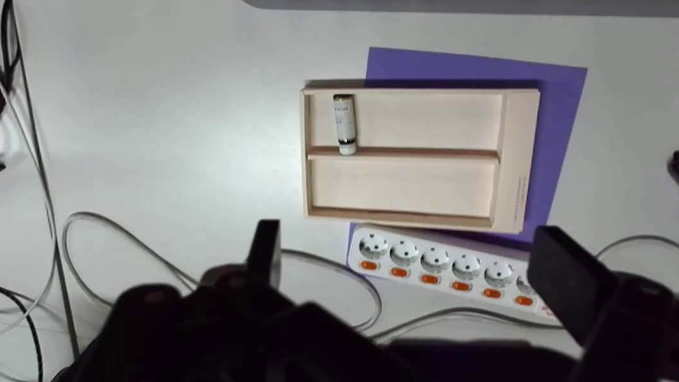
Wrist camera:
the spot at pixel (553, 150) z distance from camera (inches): 23.6
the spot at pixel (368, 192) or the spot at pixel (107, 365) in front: spot at pixel (107, 365)
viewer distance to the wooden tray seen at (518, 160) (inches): 23.4
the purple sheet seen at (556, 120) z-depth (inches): 23.1
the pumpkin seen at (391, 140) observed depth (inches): not in this picture
